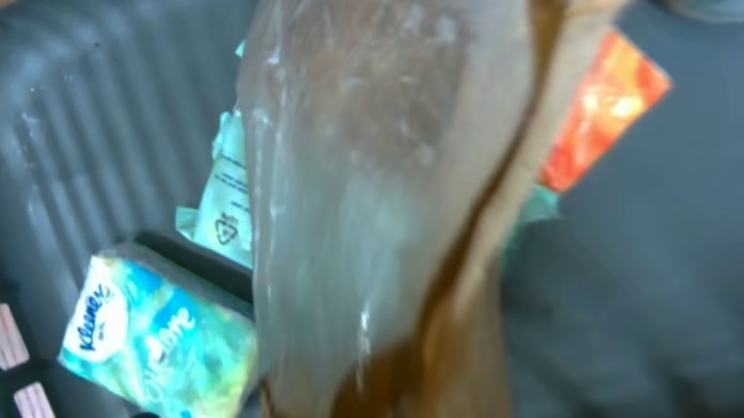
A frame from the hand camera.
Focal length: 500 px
### Swiping on a touchscreen showing this image from the orange packet located at (600, 102) straight over to the Kleenex pack, would the swipe go right or left?
left

### Suppose the Kleenex pack is centered in the frame; which way should the camera turn to center the orange packet located at (600, 102) instead, left or right?
right

### Viewing this photo on a small screen that starts at the top and scrolls down, which of the Kleenex pack or the green-white packet located at (231, 189) comes into view last?
the Kleenex pack

